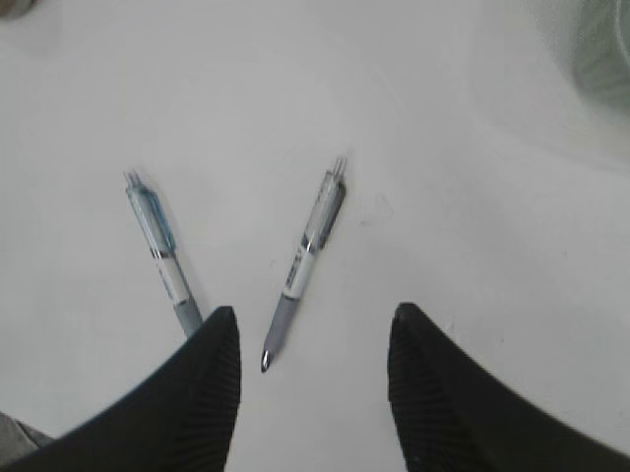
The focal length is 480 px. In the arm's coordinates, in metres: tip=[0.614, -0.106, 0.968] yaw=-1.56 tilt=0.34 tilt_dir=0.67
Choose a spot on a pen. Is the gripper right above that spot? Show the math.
Pen: pixel (331, 194)
Where the gripper would land: (368, 214)
Error right in the picture ≈ -0.022 m
Error up in the picture ≈ 0.012 m
Picture right, in the arm's axes = (cos(yaw), sin(yaw)) = (cos(-1.56), sin(-1.56)) = (0.011, -1.000)
Picture up, in the arm's axes = (-sin(yaw), cos(yaw)) = (1.000, 0.011)
Move = error right * picture right + error up * picture up = -0.022 * (0.011, -1.000) + 0.012 * (1.000, 0.011) = (0.012, 0.022) m
New position = tip + move = (0.614, -0.106) + (0.012, 0.022) = (0.626, -0.084) m
Distance to move = sqrt(0.012^2 + 0.022^2) = 0.025 m
Lined up (within 0.02 m)? 0.025 >= 0.02, so no
